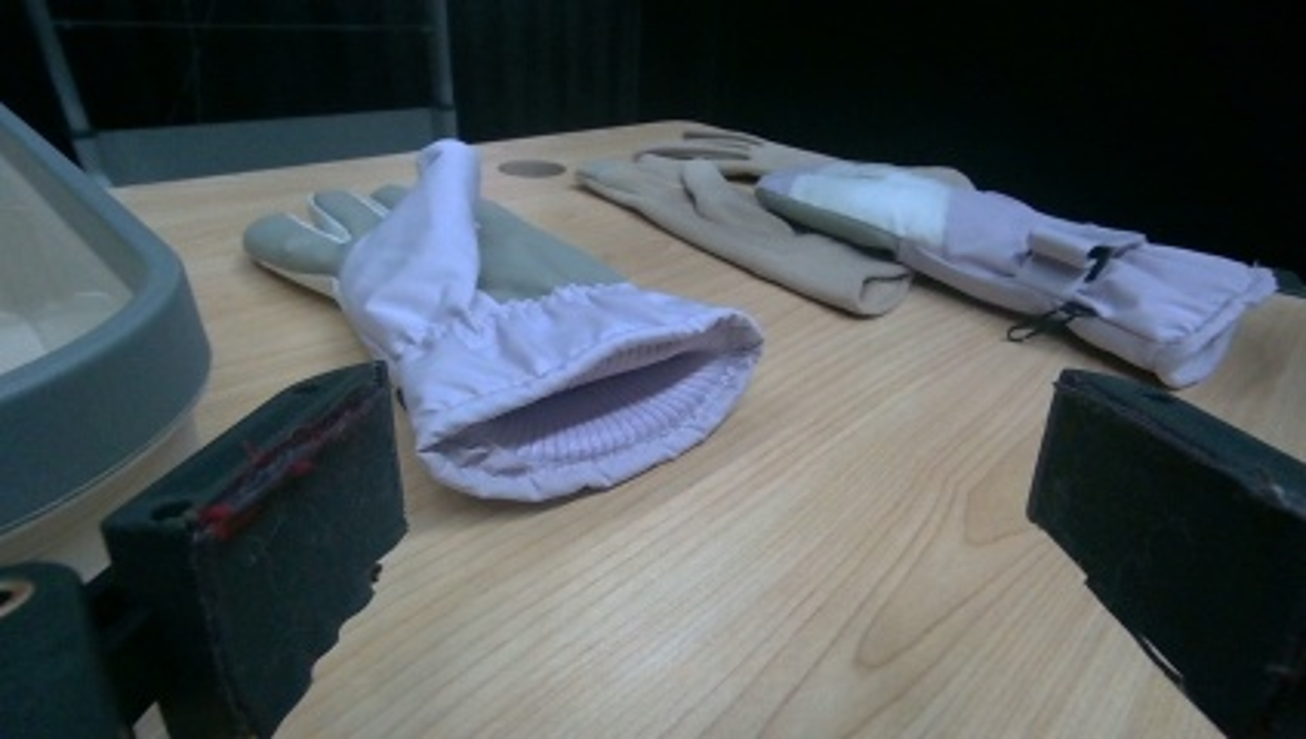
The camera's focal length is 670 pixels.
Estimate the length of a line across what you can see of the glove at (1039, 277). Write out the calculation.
Actual span: about 23.1 cm
Edges: (758, 198), (1232, 331)
Span in pixels = sqrt((1232 - 758)^2 + (331 - 198)^2) = 492 px
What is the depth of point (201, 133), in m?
1.41
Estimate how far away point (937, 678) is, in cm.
15.0
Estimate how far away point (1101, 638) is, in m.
0.16
